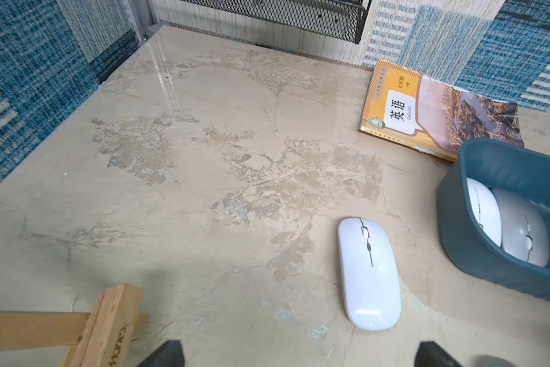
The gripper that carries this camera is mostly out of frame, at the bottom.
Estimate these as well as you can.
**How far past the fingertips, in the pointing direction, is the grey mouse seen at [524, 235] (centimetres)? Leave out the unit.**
17.9

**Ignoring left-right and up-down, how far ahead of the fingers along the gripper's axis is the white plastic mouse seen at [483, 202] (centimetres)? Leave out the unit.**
20.2

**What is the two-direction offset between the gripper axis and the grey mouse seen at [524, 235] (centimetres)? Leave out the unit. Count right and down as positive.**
25.7, 6.2

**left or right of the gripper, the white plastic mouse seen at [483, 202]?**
right

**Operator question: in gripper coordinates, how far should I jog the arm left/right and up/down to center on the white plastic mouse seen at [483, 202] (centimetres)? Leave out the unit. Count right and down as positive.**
21.5, 3.3

